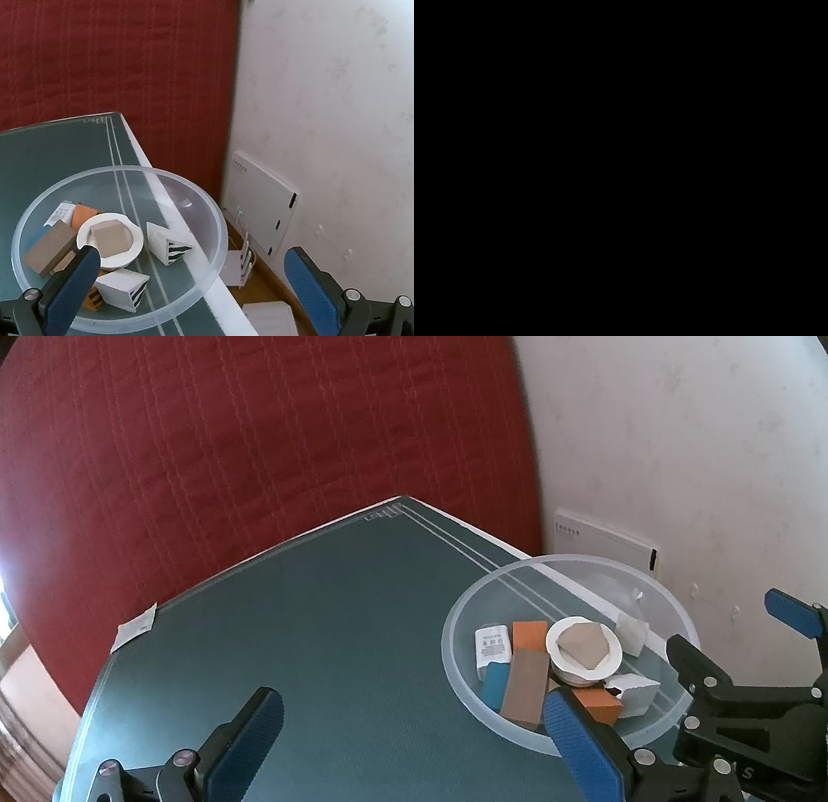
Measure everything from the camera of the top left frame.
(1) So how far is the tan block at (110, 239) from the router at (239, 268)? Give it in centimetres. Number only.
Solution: 97.2
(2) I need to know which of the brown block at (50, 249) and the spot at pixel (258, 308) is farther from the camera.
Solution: spot at pixel (258, 308)
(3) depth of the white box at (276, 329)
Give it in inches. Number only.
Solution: 26.8
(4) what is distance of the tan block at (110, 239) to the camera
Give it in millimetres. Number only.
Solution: 183
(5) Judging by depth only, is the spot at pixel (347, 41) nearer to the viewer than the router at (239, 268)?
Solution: Yes.
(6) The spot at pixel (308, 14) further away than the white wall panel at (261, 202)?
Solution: No.
